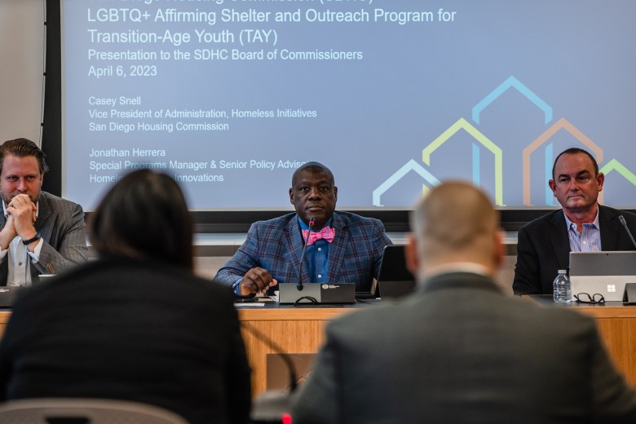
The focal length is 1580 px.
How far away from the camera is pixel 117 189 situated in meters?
3.09

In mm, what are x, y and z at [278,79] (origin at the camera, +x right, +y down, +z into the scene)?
(-230, -772, 9180)

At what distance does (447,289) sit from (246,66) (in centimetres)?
671

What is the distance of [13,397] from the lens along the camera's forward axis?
9.60 ft

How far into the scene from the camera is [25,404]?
8.09ft

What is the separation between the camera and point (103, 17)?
9125 millimetres

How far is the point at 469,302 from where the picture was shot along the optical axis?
2.52 metres

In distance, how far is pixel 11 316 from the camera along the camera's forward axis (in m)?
2.97

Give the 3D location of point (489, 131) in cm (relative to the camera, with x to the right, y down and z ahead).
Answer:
(100, -47, 922)

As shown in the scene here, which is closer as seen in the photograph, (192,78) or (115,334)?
(115,334)

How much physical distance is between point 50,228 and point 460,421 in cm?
506

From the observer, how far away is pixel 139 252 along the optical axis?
3.04 meters

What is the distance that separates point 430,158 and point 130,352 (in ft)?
21.5

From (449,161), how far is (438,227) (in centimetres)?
659

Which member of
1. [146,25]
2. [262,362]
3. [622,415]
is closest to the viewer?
[622,415]

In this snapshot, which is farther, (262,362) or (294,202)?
(294,202)

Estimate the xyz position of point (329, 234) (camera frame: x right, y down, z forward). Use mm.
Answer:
(54, 109, 7676)

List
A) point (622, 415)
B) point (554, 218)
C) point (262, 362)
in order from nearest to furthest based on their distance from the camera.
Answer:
point (622, 415) → point (262, 362) → point (554, 218)

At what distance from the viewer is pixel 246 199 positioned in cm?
923

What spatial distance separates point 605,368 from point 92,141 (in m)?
6.85

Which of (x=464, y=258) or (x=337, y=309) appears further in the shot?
(x=337, y=309)

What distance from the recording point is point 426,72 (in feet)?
30.2

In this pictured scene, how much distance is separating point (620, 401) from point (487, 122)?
6.70 meters
